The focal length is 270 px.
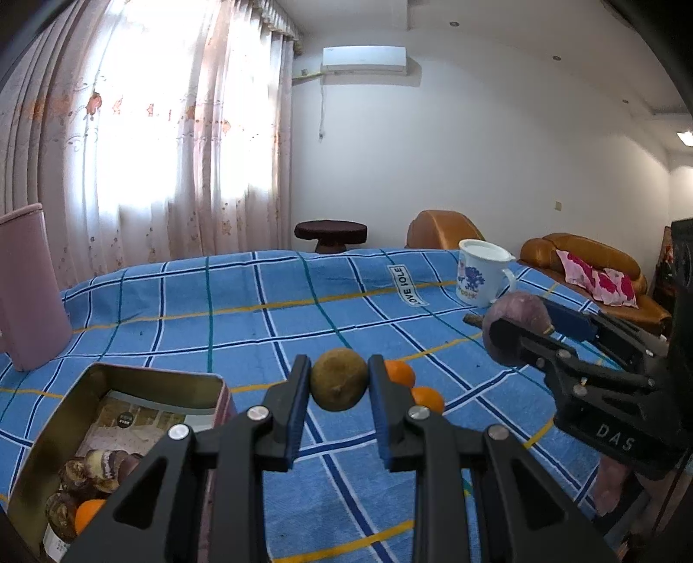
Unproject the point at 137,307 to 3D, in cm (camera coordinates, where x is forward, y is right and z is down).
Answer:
(31.7, -30.4, 1.6)

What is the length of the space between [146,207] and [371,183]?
196.7cm

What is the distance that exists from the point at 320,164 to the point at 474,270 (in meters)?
2.352

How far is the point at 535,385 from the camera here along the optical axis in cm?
22.0

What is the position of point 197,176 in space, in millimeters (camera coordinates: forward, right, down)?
(1174, -763, -646)

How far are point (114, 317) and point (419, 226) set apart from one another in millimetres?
1754

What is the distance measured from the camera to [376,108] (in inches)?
80.37

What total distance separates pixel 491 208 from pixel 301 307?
8.383 feet

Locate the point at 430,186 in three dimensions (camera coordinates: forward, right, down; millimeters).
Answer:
(2252, 870, -1038)

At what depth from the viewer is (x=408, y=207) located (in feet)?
7.777

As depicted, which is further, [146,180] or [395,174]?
[395,174]

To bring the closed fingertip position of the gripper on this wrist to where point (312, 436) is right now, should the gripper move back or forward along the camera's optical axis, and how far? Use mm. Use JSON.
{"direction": "forward", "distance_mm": 53}

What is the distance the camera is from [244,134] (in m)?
1.570

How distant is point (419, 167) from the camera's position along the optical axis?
220.3 cm

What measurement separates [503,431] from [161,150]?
4.795 feet

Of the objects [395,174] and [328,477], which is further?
[395,174]

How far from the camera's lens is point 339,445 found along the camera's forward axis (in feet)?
0.582

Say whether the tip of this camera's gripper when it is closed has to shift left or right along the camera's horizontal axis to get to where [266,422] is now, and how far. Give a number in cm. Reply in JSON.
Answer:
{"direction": "left", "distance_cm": 2.2}

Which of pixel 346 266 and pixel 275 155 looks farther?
pixel 275 155

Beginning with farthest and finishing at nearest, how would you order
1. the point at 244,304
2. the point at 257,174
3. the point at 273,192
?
1. the point at 273,192
2. the point at 257,174
3. the point at 244,304

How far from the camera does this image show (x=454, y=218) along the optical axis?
1.408 m

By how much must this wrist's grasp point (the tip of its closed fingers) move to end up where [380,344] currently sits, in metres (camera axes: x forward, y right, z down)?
(0.176, 0.050, 0.022)

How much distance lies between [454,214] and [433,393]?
4.943 feet

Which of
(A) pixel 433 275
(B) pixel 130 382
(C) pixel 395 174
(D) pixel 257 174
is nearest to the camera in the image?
(B) pixel 130 382

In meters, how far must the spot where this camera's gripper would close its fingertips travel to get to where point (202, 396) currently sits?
0.130

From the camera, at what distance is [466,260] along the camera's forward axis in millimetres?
400

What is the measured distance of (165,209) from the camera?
1.059m
